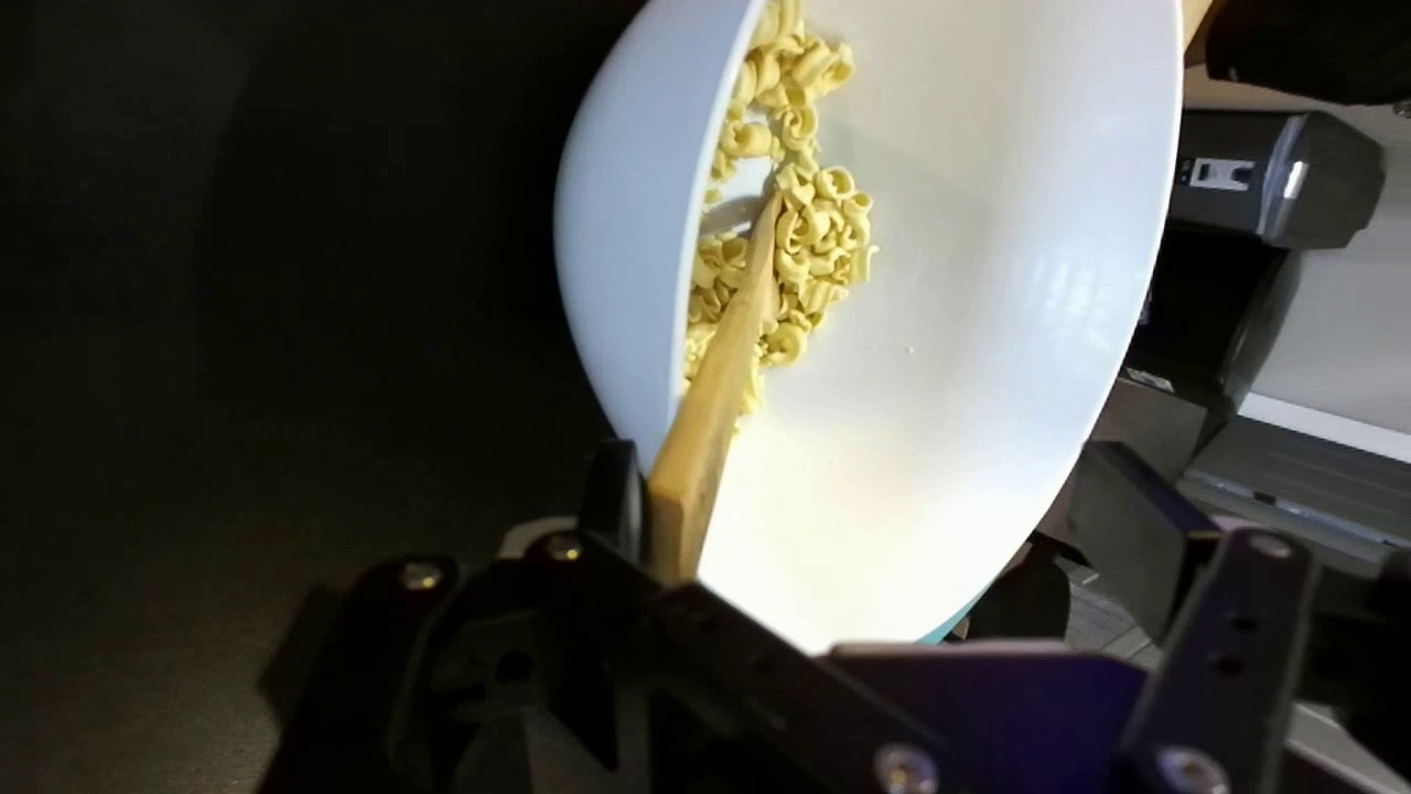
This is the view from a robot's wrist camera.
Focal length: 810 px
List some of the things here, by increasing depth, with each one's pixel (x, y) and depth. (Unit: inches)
1. yellow pasta piece: [744, 90]; 13.7 in
2. yellow pasta piece: [767, 71]; 13.8 in
3. yellow pasta piece: [818, 57]; 14.0 in
4. yellow pasta piece: [740, 140]; 14.2 in
5. yellow pasta piece: [785, 93]; 14.4 in
6. yellow pasta piece: [841, 70]; 14.5 in
7. white bowl: [1015, 158]; 14.7 in
8. yellow pasta piece: [798, 126]; 15.2 in
9. yellow pasta piece: [799, 191]; 15.4 in
10. yellow pasta piece: [790, 269]; 15.6 in
11. yellow pasta piece: [835, 183]; 15.9 in
12. yellow pasta piece: [789, 340]; 16.1 in

